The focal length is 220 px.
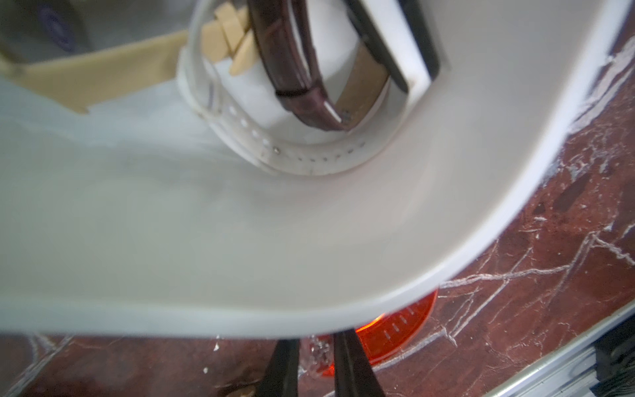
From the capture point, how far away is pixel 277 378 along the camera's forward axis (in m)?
0.062

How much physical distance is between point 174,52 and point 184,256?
4.9cm

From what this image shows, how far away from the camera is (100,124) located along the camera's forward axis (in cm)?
7.7

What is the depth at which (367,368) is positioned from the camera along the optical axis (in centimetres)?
6.6

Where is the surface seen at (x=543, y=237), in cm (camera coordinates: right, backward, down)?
(14.8, -14.4, 2.4)

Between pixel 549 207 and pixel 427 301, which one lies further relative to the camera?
pixel 549 207

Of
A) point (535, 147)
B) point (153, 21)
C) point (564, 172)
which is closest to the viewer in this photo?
point (535, 147)

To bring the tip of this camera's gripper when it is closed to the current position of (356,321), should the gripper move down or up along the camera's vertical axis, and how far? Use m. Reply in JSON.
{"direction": "up", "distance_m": 0.027}

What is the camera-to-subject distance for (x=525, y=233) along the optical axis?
0.460 ft

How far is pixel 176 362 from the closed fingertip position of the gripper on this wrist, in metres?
0.082

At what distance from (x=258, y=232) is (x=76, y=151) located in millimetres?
65

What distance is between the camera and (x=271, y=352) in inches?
4.97

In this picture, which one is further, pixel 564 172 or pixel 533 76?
pixel 564 172

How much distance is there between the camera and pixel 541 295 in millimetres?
160

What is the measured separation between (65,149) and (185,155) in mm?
32

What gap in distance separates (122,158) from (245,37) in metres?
0.055

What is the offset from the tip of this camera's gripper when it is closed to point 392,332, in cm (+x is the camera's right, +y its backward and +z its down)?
(4.0, -2.3, 1.7)

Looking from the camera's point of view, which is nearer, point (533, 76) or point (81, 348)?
point (533, 76)

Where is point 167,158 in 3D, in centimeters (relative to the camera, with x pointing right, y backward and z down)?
(-5.4, -8.0, -1.3)

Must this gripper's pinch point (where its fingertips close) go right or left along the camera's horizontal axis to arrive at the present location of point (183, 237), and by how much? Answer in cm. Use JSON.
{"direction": "left", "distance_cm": 3.0}

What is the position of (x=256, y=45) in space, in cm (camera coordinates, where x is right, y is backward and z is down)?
(-1.7, -6.2, -4.0)

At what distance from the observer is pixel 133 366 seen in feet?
0.366

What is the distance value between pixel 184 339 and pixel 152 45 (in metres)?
0.122

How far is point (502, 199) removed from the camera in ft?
0.146

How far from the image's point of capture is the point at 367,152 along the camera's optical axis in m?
0.082

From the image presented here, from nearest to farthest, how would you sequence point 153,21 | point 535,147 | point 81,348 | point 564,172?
1. point 535,147
2. point 153,21
3. point 81,348
4. point 564,172

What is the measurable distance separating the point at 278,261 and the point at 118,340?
4.54 inches
